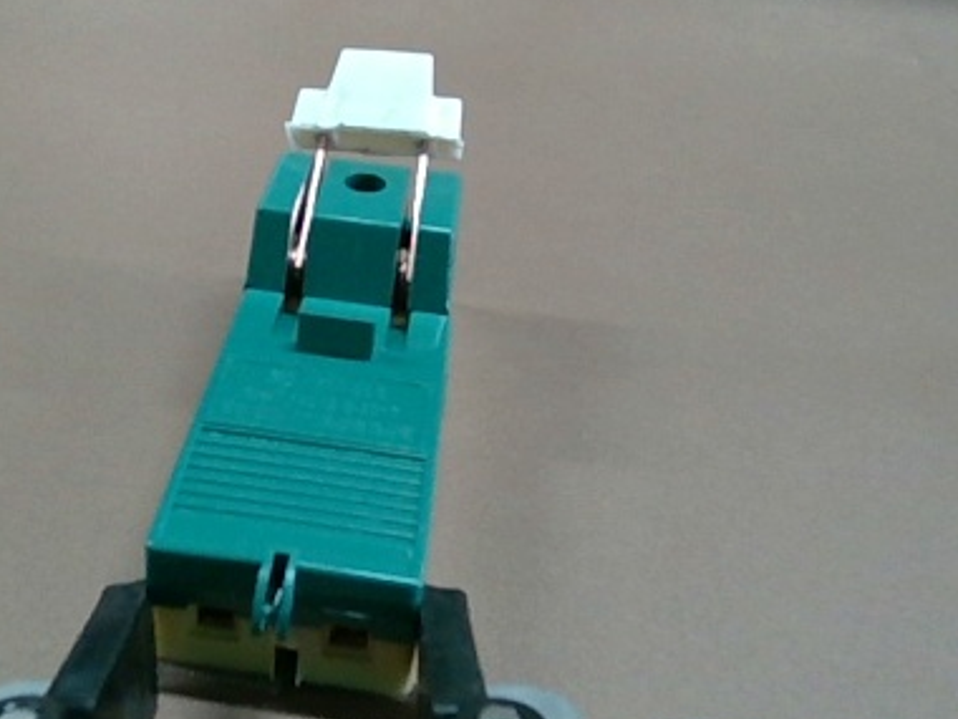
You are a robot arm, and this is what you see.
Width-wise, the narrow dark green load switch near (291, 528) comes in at 4.1 cm.
